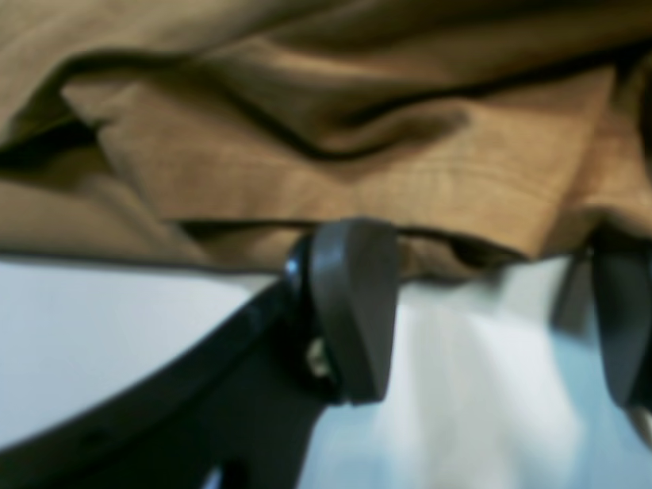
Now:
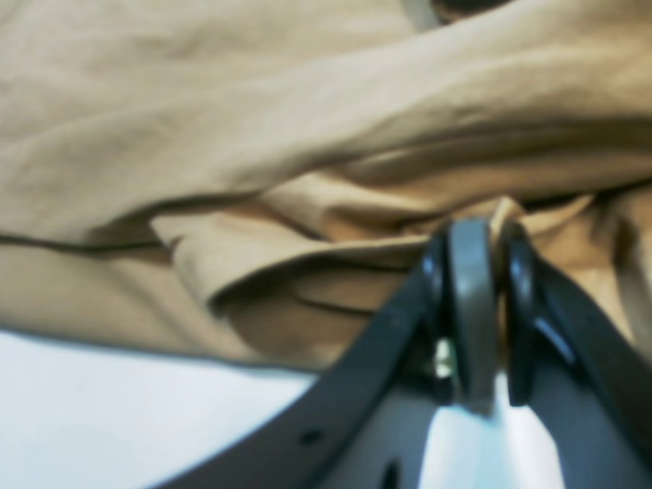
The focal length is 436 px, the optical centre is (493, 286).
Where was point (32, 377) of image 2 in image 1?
[0, 301]
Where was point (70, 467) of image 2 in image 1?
[45, 393]
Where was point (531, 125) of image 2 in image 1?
out of view
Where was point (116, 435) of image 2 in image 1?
[91, 357]
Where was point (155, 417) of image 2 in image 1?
[132, 336]
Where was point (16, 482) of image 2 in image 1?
out of view
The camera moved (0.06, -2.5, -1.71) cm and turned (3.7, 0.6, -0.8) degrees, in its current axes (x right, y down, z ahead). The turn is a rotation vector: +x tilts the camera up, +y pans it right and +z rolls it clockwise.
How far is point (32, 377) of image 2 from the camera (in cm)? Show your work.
Same point in image 1: (0, 301)
Lens distortion: too large to triangulate
Estimated depth ≈ 18.4 cm
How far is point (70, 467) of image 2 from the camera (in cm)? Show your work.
Same point in image 1: (45, 393)
Lens distortion: too large to triangulate
Estimated depth ≈ 17.3 cm
